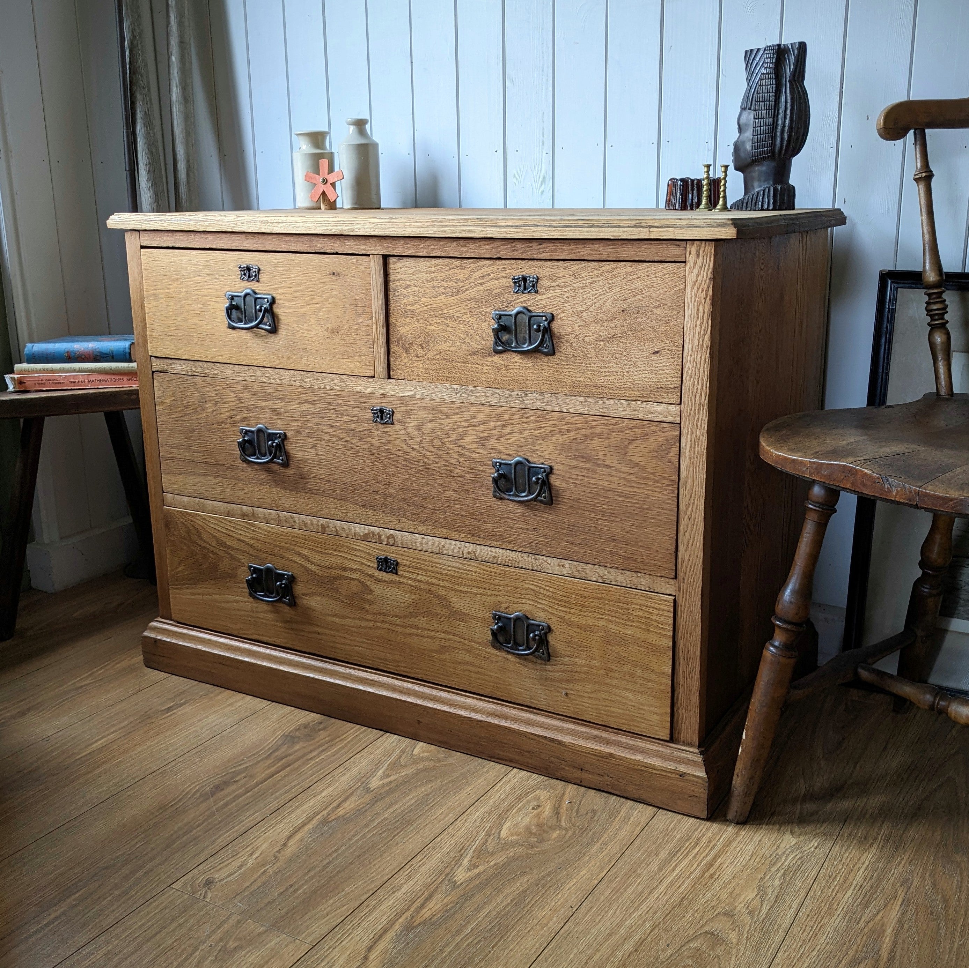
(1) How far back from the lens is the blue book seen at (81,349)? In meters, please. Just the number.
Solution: 3.01
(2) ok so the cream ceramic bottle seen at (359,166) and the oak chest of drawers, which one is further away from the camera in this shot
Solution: cream ceramic bottle
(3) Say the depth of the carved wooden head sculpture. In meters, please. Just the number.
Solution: 2.49
